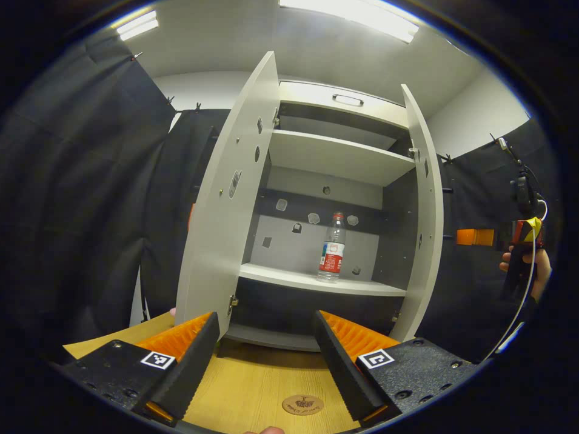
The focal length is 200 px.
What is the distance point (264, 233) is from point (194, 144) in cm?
75.8

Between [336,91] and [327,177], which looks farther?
[327,177]

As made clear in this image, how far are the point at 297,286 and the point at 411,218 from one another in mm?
405

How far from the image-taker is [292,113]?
0.61m

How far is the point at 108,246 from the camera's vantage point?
0.55 metres

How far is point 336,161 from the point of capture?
64.2 centimetres

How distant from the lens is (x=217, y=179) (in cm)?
23.2

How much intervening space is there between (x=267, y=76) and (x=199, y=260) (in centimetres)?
45.8

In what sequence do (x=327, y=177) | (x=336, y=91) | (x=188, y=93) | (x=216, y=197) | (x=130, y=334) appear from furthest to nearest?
(x=188, y=93), (x=327, y=177), (x=336, y=91), (x=130, y=334), (x=216, y=197)

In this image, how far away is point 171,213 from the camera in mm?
908

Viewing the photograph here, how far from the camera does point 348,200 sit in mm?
760

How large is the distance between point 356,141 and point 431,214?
0.47 m

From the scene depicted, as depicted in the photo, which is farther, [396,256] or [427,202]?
[396,256]

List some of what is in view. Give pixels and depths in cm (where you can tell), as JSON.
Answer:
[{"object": "white cabinet", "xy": [339, 111], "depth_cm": 55.5}, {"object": "round wooden disc", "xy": [303, 405]}, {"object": "table", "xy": [254, 374]}, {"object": "clear plastic bottle", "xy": [332, 247]}]

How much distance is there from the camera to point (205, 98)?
142.1 centimetres

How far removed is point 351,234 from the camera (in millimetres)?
735

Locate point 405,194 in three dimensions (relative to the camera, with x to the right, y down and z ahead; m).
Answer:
(0.398, -0.085, 0.572)

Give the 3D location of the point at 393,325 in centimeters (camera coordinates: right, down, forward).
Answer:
(30.6, 34.1, 40.8)
